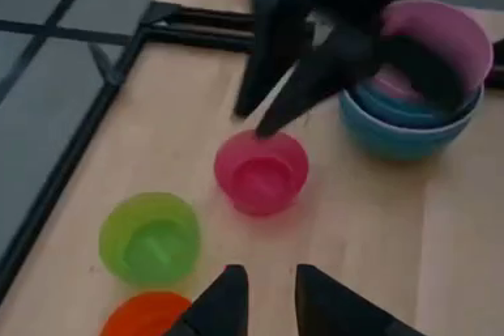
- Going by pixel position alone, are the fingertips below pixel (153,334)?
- no
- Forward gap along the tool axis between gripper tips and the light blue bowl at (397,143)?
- 16.0 in
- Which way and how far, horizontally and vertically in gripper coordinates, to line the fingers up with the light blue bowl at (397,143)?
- 7.1 in right and 1.5 in down
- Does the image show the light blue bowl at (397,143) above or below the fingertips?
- above
